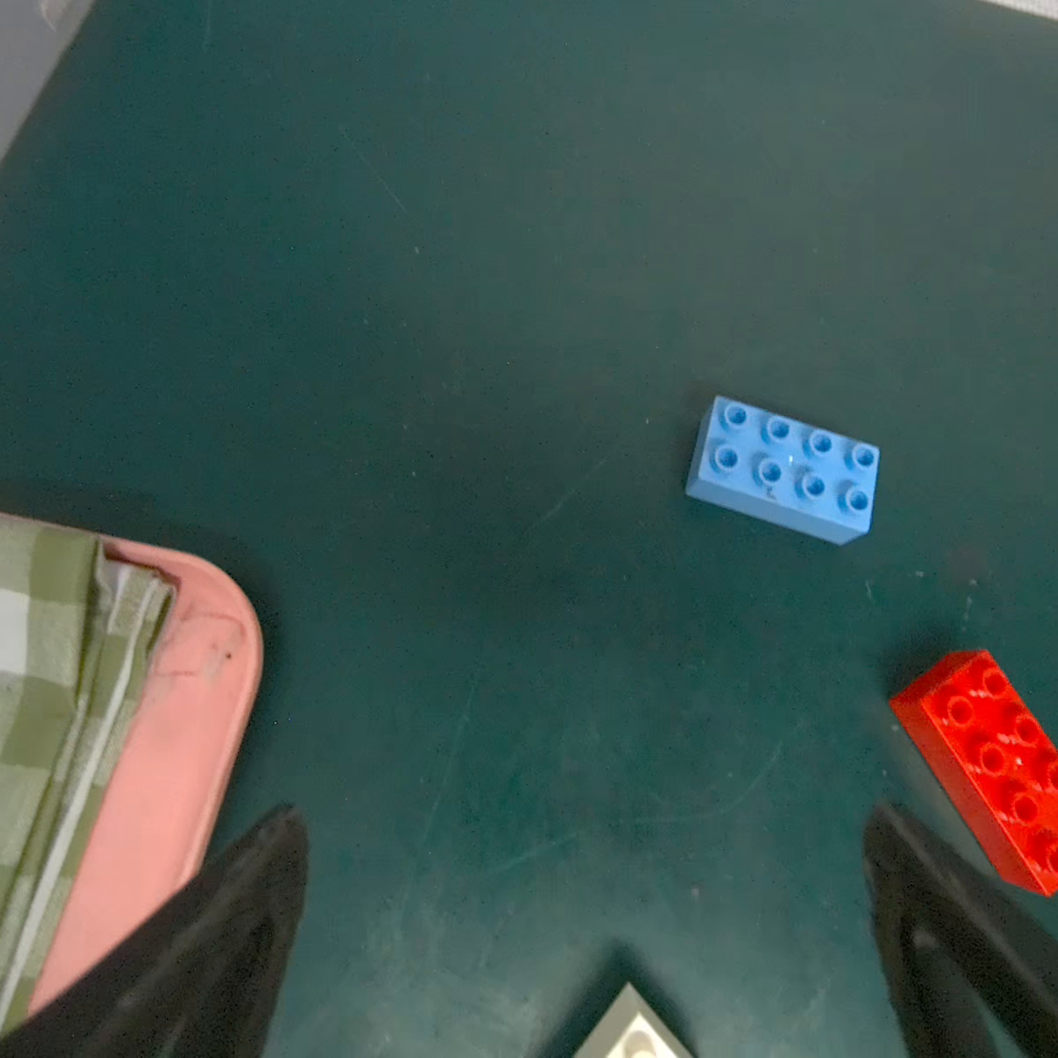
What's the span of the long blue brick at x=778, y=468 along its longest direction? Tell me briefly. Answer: About 64 mm, I think.
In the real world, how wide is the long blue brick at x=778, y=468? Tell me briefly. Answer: roughly 36 mm
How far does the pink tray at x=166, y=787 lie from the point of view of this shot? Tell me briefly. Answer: It's roughly 177 mm from the lens.
